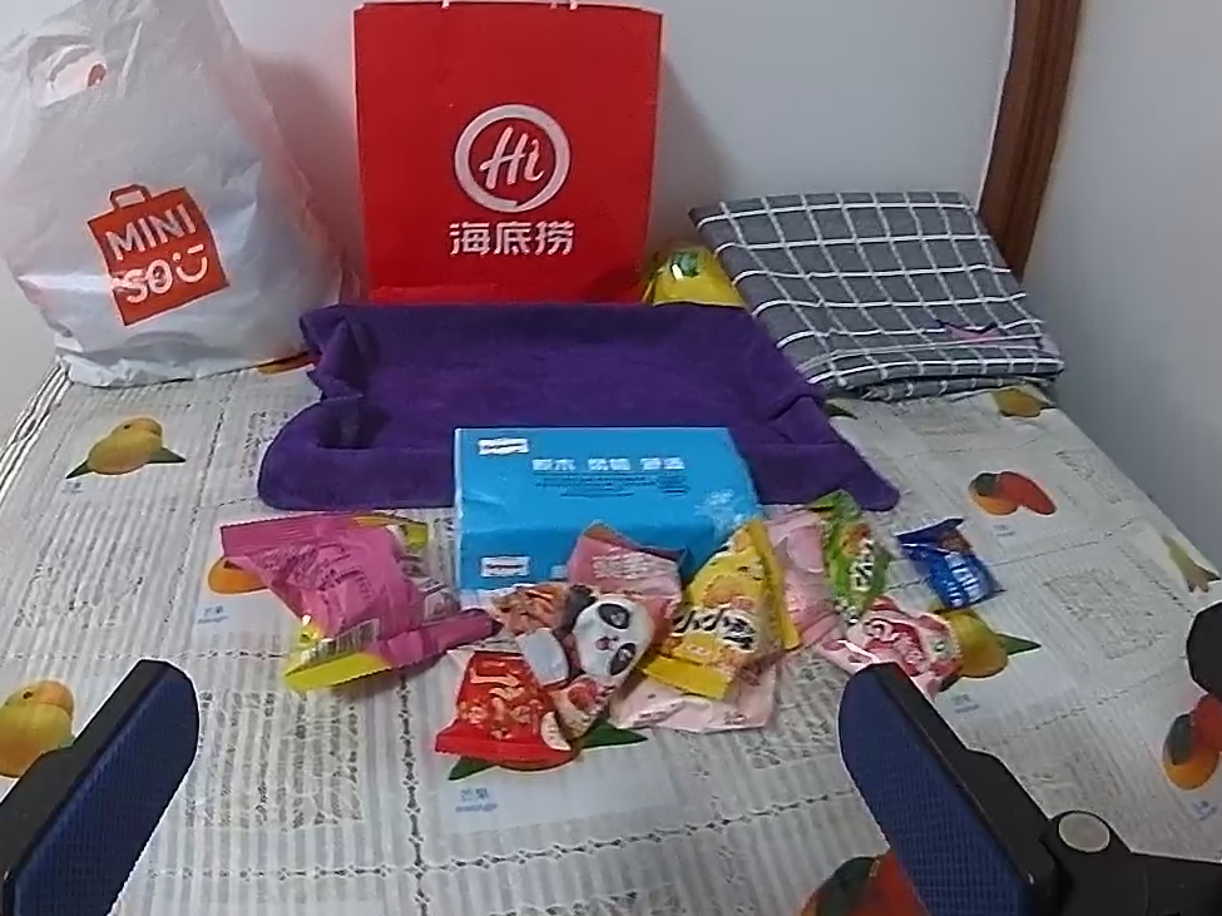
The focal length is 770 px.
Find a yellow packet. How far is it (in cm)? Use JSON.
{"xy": [692, 278], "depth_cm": 64.0}
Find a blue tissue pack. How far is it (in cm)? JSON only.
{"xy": [595, 499], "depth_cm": 37.1}
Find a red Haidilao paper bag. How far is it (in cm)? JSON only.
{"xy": [510, 153], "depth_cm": 54.0}
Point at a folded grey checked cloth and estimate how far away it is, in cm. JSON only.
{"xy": [872, 291], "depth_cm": 64.4}
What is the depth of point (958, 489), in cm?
47.8
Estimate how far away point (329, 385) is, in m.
0.489
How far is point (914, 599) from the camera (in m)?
0.396
